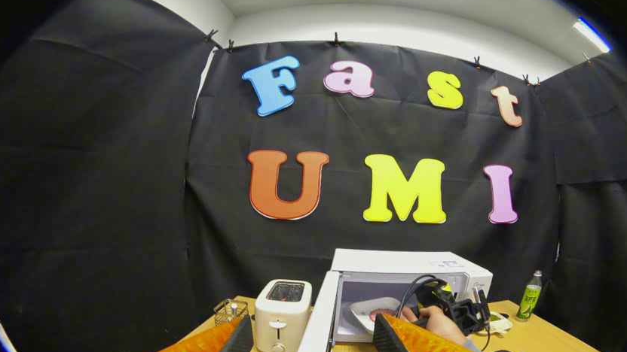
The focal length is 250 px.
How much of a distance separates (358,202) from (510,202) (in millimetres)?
711

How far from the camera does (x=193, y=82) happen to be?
89.4cm

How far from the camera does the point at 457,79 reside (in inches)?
38.52

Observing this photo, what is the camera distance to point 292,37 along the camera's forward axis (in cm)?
110.0

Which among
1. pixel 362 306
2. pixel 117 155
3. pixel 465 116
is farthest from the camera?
pixel 465 116

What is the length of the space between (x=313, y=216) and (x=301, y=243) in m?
0.12

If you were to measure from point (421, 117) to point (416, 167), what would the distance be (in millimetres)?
262

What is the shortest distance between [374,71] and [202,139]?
82.8 centimetres

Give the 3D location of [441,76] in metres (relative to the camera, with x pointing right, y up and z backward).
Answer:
(0.619, 0.597, -0.987)

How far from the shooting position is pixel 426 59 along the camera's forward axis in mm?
1012

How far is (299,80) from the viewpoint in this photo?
101.9cm

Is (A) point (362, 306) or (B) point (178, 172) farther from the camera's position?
(B) point (178, 172)

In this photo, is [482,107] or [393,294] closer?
[393,294]

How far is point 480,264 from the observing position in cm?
76.3

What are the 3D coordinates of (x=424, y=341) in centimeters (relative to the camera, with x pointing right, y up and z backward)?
(5.8, -9.3, -8.5)

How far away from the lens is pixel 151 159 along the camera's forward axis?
72.3cm

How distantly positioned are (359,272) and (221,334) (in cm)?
41.3

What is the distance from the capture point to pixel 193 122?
0.94 meters

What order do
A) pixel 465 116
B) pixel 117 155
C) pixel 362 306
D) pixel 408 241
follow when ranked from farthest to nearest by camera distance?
pixel 465 116 → pixel 408 241 → pixel 117 155 → pixel 362 306

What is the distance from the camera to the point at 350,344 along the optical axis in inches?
17.86

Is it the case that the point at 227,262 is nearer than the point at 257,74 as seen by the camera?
Yes

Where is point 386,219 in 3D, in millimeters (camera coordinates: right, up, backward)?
(272, -178, -855)

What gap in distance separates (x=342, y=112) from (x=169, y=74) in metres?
0.74
